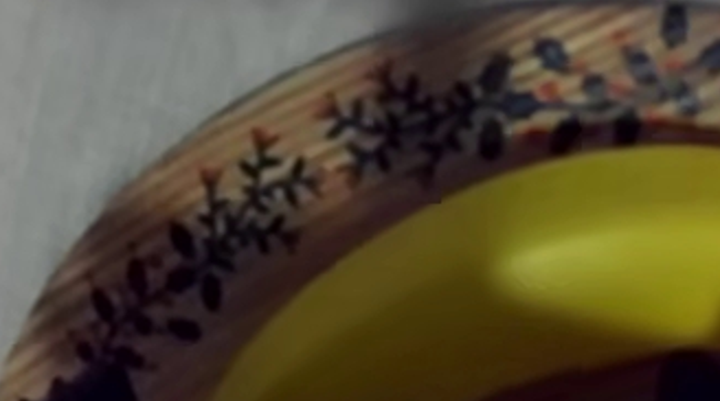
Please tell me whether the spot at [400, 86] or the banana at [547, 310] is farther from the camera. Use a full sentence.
For the spot at [400, 86] versus the banana at [547, 310], the deeper object is the spot at [400, 86].
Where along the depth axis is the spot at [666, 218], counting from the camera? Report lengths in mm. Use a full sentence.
The range from the camera to the spot at [666, 218] is 118 millimetres.
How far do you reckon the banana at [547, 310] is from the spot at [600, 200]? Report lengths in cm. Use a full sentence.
distance from the banana at [547, 310] to the spot at [600, 200] is roughly 1.8 centimetres
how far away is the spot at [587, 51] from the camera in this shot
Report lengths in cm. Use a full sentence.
From the viewpoint of this photo, the spot at [587, 51] is 14.4 centimetres away.
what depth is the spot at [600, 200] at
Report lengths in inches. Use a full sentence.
The spot at [600, 200] lies at roughly 4.8 inches from the camera.
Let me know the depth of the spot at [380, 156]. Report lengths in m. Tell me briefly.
The depth of the spot at [380, 156] is 0.156 metres.
